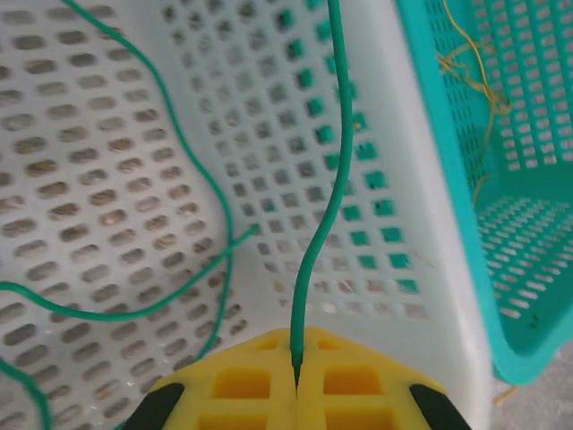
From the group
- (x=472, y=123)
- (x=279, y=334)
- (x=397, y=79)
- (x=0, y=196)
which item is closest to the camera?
(x=279, y=334)

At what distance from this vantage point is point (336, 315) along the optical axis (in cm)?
15.8

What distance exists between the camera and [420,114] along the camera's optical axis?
0.365ft

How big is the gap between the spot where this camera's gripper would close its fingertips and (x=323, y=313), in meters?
0.07

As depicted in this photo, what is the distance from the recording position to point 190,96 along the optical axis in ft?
0.54

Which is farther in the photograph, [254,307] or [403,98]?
[254,307]

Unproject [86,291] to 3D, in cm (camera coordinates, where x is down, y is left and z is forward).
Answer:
(3.2, 8.5, 14.5)

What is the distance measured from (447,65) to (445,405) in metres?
0.29

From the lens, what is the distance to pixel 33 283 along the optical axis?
0.445 ft

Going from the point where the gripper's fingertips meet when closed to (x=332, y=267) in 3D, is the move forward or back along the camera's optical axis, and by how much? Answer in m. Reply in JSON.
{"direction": "forward", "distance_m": 0.056}

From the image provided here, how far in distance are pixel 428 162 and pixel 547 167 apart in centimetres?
26.2

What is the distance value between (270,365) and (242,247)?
0.11 metres

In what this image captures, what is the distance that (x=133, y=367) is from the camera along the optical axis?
154mm

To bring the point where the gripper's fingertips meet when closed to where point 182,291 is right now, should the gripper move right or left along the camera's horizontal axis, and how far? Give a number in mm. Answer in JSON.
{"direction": "left", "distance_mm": 52}

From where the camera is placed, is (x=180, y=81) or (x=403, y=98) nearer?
(x=403, y=98)

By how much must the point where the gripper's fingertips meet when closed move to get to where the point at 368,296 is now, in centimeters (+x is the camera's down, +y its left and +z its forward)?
(-0.2, -3.0, 4.9)

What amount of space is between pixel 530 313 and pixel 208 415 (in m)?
0.17

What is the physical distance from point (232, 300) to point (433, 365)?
0.10 meters

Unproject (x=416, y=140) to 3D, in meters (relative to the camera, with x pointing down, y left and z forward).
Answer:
(-0.024, -0.040, 0.111)

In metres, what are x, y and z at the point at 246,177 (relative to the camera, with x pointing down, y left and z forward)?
(-0.017, 0.020, 0.162)

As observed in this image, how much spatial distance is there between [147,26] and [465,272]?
0.554 ft

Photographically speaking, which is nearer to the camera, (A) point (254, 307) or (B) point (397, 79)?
(B) point (397, 79)

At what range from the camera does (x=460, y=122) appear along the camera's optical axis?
30.3 cm

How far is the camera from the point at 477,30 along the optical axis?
0.30 metres

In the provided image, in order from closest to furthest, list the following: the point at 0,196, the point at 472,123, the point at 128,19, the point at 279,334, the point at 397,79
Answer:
the point at 279,334
the point at 397,79
the point at 0,196
the point at 128,19
the point at 472,123

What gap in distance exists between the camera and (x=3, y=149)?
5.19 inches

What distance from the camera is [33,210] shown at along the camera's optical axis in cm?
13.6
